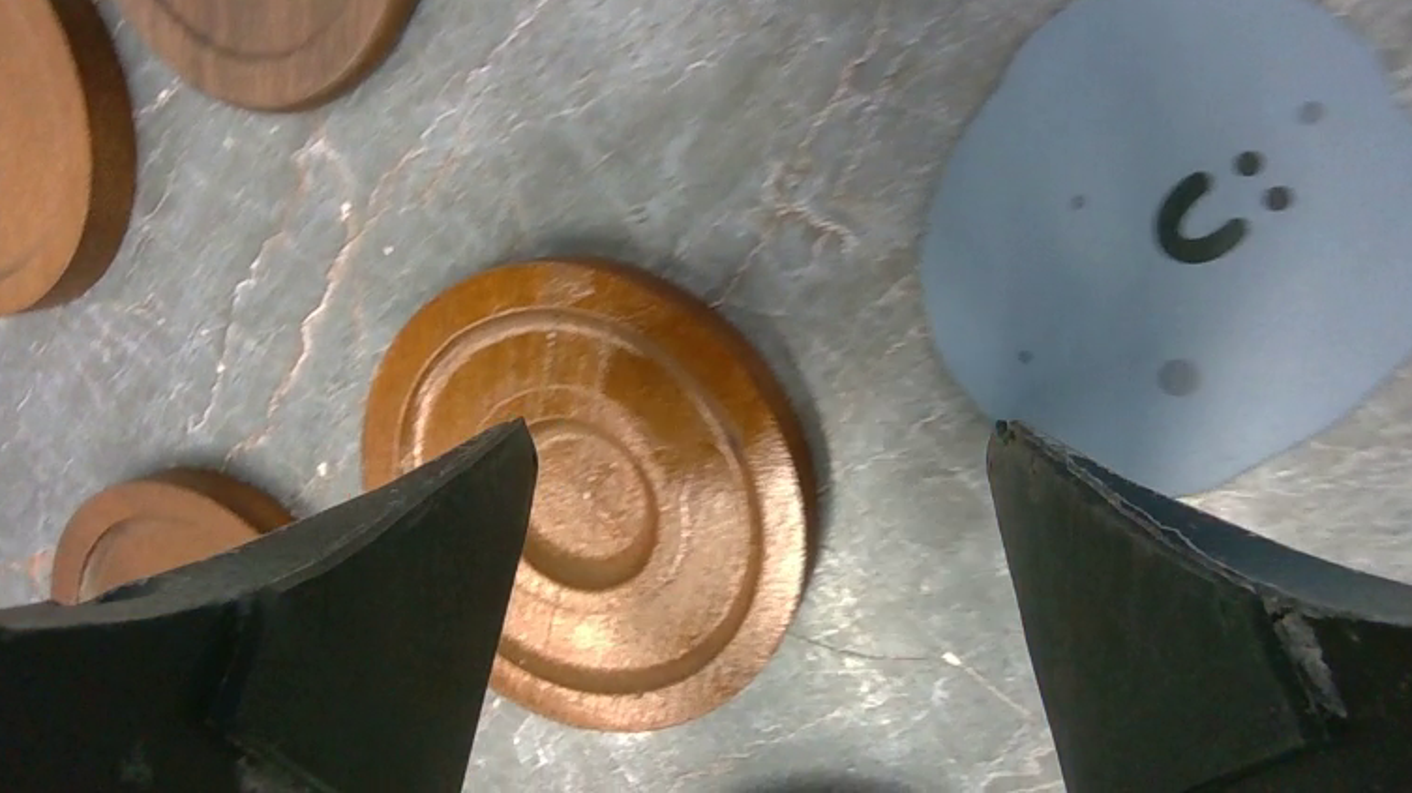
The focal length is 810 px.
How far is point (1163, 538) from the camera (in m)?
0.09
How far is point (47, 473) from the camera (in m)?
0.24
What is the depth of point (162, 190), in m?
0.21
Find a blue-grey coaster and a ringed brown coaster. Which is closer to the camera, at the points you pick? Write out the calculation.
Blue-grey coaster: at (1187, 259), depth ≈ 14.0 cm
Ringed brown coaster: at (563, 344), depth ≈ 16.9 cm
Compare the depths: 14.0 < 16.9
Closer: blue-grey coaster
